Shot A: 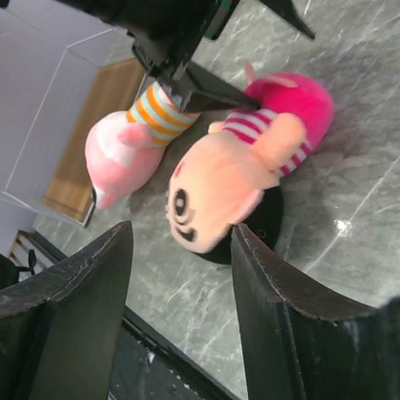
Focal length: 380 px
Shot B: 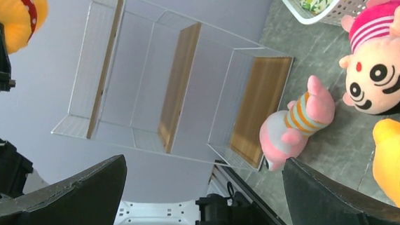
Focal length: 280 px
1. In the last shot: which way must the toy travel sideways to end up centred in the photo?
Left
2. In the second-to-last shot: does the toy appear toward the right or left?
Left
